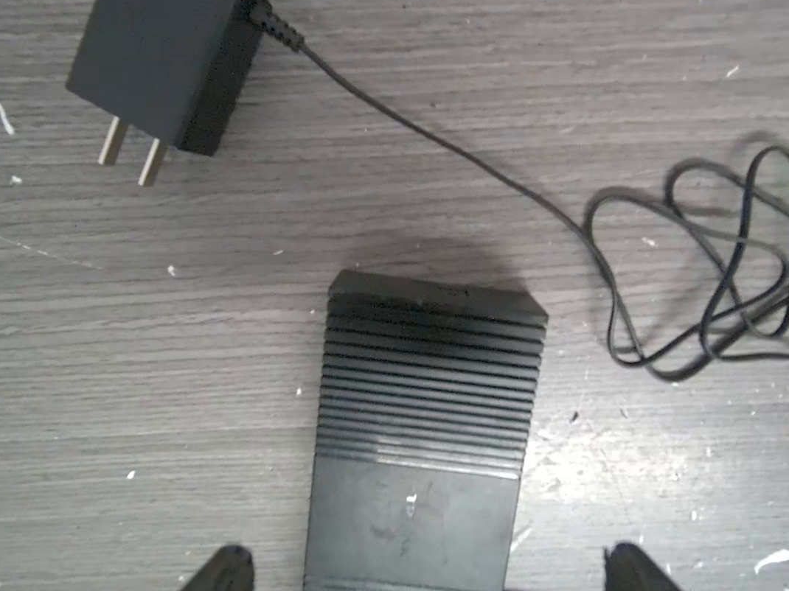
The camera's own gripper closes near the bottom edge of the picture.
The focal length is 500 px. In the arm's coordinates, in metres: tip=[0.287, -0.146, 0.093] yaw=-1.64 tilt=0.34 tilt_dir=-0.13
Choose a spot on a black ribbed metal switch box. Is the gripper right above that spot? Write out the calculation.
Black ribbed metal switch box: pixel (432, 355)
Where the gripper would land: (413, 445)
Offset right in the picture ~ 0.005 m
Offset up in the picture ~ 0.027 m
Picture right, in the arm's axes = (cos(yaw), sin(yaw)) = (cos(-1.64), sin(-1.64)) = (-0.069, -0.998)
Picture up, in the arm's axes = (-sin(yaw), cos(yaw)) = (0.998, -0.069)
Move = offset right * picture right + offset up * picture up = 0.005 * (-0.069, -0.998) + 0.027 * (0.998, -0.069) = (0.027, -0.007) m
New position = tip + move = (0.287, -0.146) + (0.027, -0.007) = (0.314, -0.153) m
Length of the move = sqrt(0.027**2 + (-0.007)**2) = 0.028 m
Lined up (within 0.02 m)? 0.028 >= 0.02, so no
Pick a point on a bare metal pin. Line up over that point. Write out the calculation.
Bare metal pin: pixel (118, 124)
Where the gripper would land: (413, 445)
Offset right in the picture ~ -0.088 m
Offset up in the picture ~ 0.091 m
Picture right, in the arm's axes = (cos(yaw), sin(yaw)) = (cos(-1.64), sin(-1.64)) = (-0.069, -0.998)
Picture up, in the arm's axes = (-sin(yaw), cos(yaw)) = (0.998, -0.069)
Move = offset right * picture right + offset up * picture up = -0.088 * (-0.069, -0.998) + 0.091 * (0.998, -0.069) = (0.097, 0.082) m
New position = tip + move = (0.287, -0.146) + (0.097, 0.082) = (0.384, -0.064) m
Length of the move = sqrt(0.097**2 + 0.082**2) = 0.127 m
Lined up already (within 0.02 m)? 0.127 >= 0.02, so no
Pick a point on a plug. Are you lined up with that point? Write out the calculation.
Plug: pixel (172, 39)
Where the gripper would land: (413, 445)
Offset right in the picture ~ -0.066 m
Offset up in the picture ~ 0.110 m
Picture right, in the arm's axes = (cos(yaw), sin(yaw)) = (cos(-1.64), sin(-1.64)) = (-0.069, -0.998)
Picture up, in the arm's axes = (-sin(yaw), cos(yaw)) = (0.998, -0.069)
Move = offset right * picture right + offset up * picture up = -0.066 * (-0.069, -0.998) + 0.110 * (0.998, -0.069) = (0.114, 0.058) m
New position = tip + move = (0.287, -0.146) + (0.114, 0.058) = (0.401, -0.088) m
Length of the move = sqrt(0.114**2 + 0.058**2) = 0.128 m
Lined up (within 0.02 m)? 0.128 >= 0.02, so no
